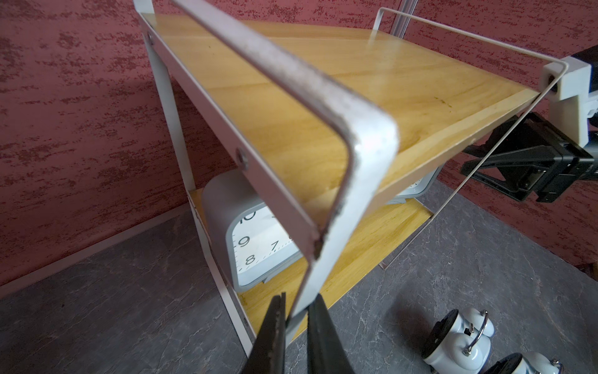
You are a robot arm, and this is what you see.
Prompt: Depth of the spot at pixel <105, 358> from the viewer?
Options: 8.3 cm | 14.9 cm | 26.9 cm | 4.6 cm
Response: 26.9 cm

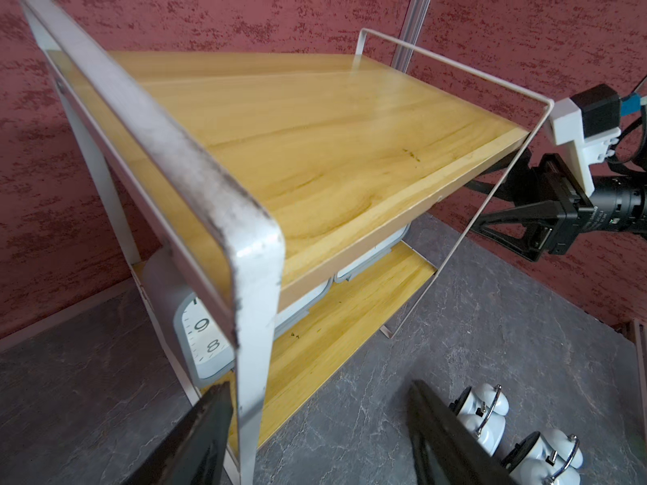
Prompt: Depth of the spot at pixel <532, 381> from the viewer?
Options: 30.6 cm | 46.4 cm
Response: 46.4 cm

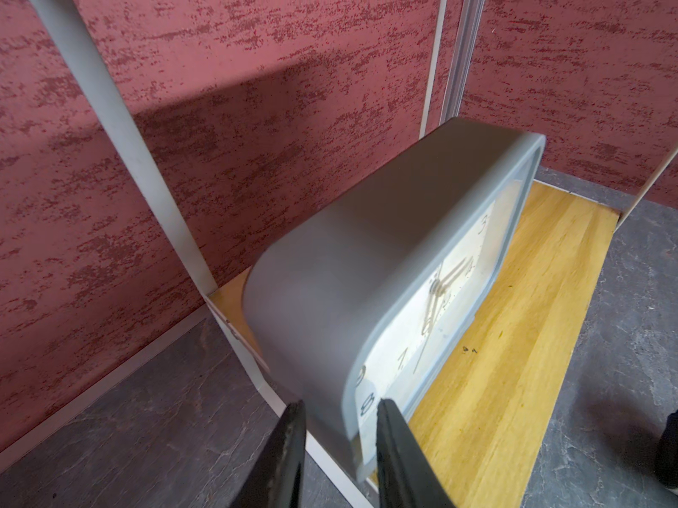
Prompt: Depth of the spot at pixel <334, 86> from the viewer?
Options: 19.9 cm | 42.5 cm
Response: 42.5 cm

